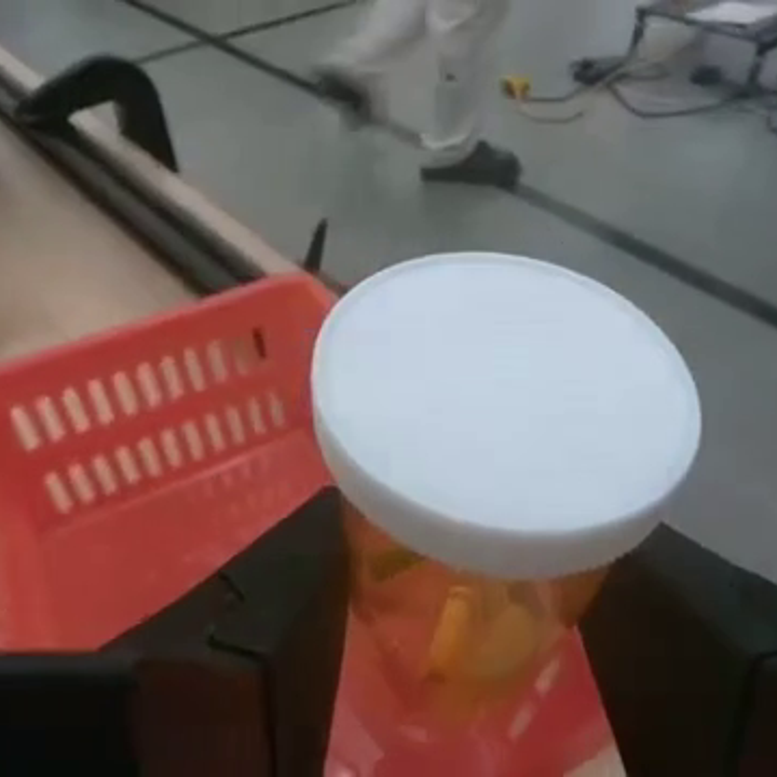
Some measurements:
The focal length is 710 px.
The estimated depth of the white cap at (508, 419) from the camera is 0.078 meters.
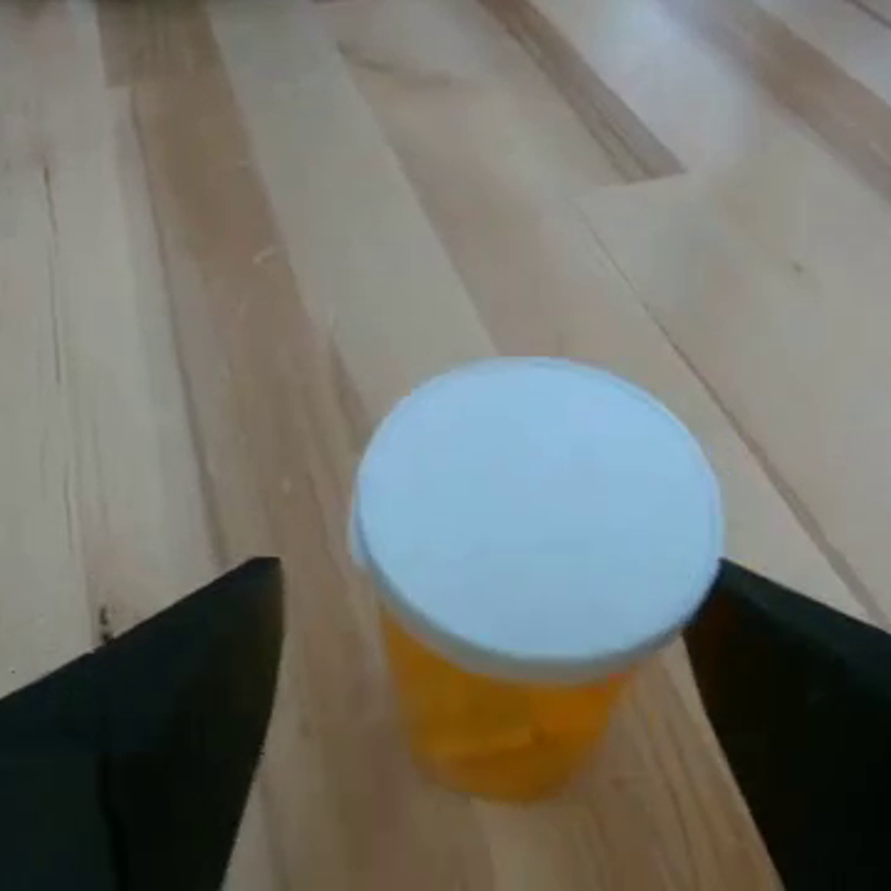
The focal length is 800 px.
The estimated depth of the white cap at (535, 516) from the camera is 0.095 meters.
